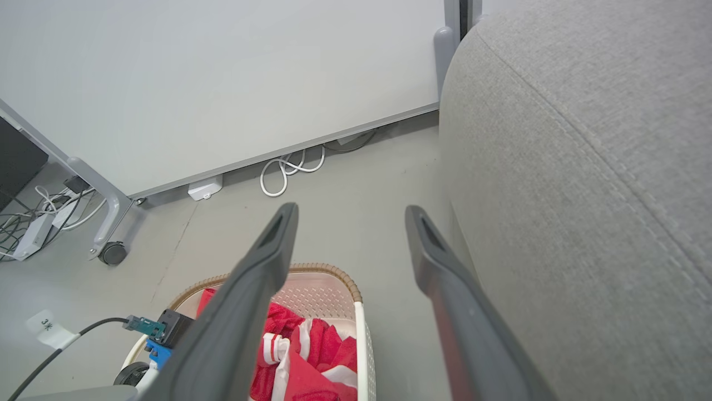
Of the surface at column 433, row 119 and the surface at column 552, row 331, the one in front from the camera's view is the surface at column 552, row 331.
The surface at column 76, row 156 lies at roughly sixty-eight centimetres from the camera.
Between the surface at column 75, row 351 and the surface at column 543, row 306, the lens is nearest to the surface at column 543, row 306.
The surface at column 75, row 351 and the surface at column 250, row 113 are sixty-six centimetres apart.
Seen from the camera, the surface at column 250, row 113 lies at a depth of sixty-four centimetres.
